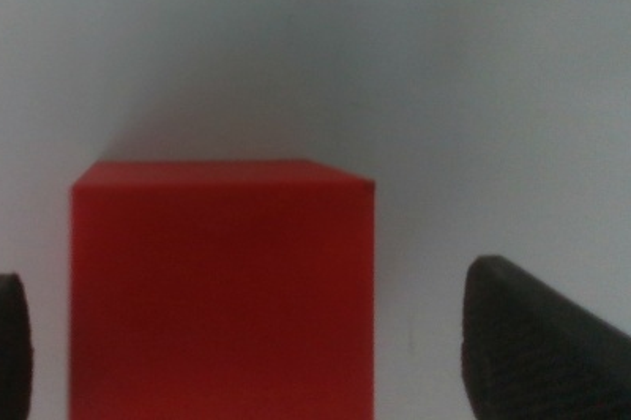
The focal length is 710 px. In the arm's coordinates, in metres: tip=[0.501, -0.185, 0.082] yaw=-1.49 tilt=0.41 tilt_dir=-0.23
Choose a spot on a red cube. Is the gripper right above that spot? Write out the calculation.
Red cube: at (221, 286)
Spot straight below the gripper: (259, 309)
Gap right in the picture ~ -0.007 m
Gap up in the picture ~ 0.005 m
Picture right, in the arm's axes = (cos(yaw), sin(yaw)) = (cos(-1.49), sin(-1.49)) = (0.081, -0.997)
Picture up, in the arm's axes = (-sin(yaw), cos(yaw)) = (0.997, 0.081)
Move = gap right * picture right + gap up * picture up = -0.007 * (0.081, -0.997) + 0.005 * (0.997, 0.081) = (0.004, 0.007) m
Goal = tip + move = (0.501, -0.185) + (0.004, 0.007) = (0.505, -0.178) m
Length of the move = sqrt(0.004**2 + 0.007**2) = 0.008 m
Lined up (within 0.02 m)? 0.008 < 0.02, so yes
